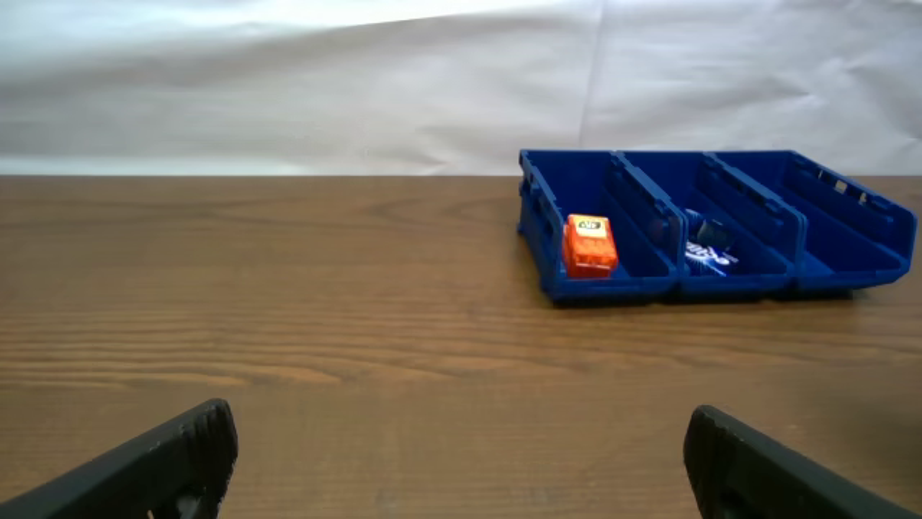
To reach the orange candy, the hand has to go right.
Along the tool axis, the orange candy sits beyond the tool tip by 27.8 cm.
